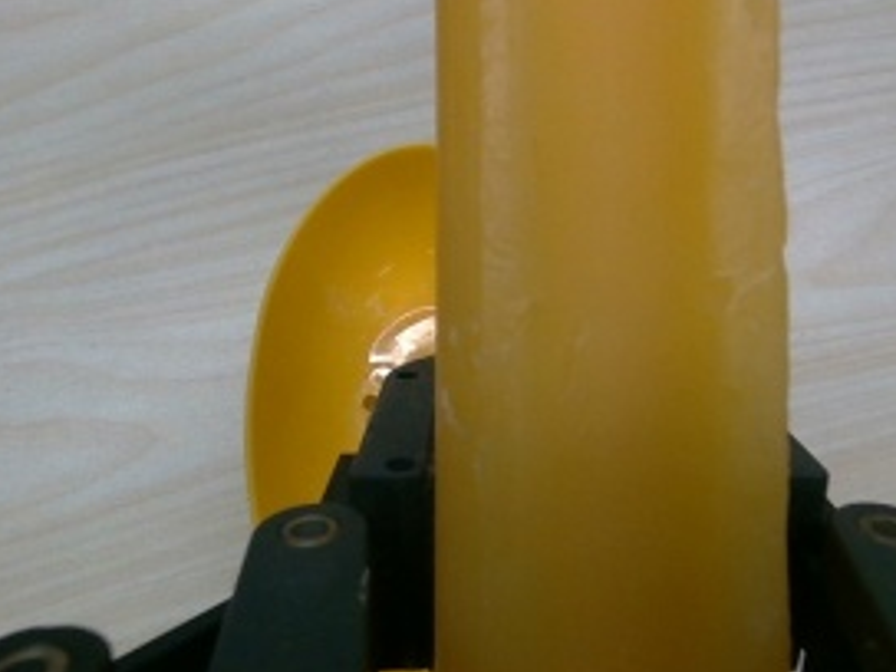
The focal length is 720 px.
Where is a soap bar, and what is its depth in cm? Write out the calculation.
Pixel: (611, 446)
Edge pixels: (439, 362), (785, 362)
Apparent size = 785 - 439 = 346 px
True size: about 3.3 cm
Depth = focal length * true size / apparent size = 720 * 3.3 / 346 = 6.9 cm
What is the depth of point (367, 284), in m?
0.17
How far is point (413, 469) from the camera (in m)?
0.08
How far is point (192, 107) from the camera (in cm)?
21.6
